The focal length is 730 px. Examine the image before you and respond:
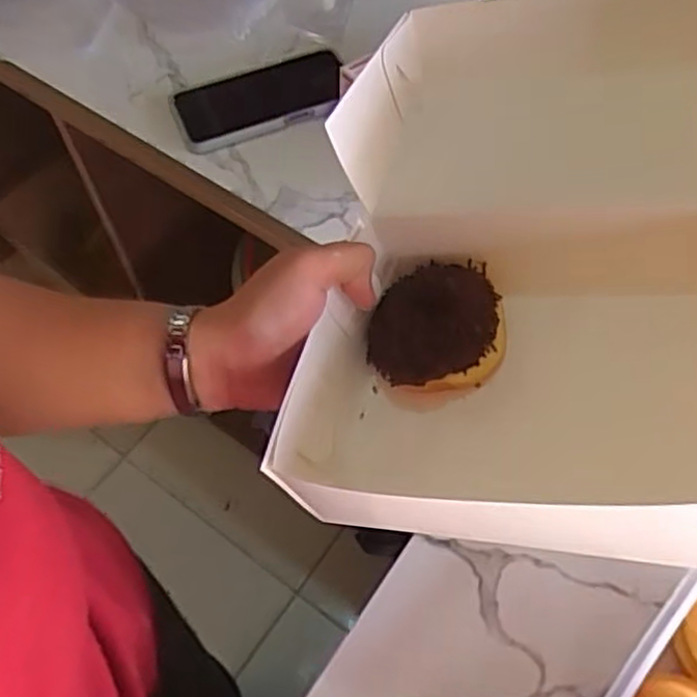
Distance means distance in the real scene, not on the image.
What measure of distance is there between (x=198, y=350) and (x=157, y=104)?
1.399ft

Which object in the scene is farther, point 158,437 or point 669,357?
point 158,437

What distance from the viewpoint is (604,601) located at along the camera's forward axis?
45.4 cm

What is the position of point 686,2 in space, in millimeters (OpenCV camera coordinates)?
(177, -181, 353)

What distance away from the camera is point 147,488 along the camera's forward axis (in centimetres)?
131.0

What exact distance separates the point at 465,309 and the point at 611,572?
0.213 meters

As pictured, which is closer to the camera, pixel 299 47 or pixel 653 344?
pixel 653 344

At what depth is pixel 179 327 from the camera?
350mm

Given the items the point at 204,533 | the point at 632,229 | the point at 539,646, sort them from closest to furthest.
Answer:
the point at 632,229, the point at 539,646, the point at 204,533

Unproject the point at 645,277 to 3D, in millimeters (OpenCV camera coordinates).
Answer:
(147, -35, 351)

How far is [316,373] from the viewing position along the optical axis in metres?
0.350

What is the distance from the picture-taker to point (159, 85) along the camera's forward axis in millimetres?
696

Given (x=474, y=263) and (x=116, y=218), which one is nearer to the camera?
(x=474, y=263)

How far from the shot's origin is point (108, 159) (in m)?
0.738

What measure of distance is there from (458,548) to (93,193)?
0.561 metres

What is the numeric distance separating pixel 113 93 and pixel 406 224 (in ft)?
1.438

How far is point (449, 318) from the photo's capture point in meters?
0.356

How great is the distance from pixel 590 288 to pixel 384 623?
234mm

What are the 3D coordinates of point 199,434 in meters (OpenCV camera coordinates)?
(-0.252, 0.141, 1.304)

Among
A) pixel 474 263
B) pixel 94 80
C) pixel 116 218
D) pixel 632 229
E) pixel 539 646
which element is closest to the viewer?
pixel 632 229

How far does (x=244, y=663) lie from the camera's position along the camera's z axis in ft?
3.946

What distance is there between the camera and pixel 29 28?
0.737 metres
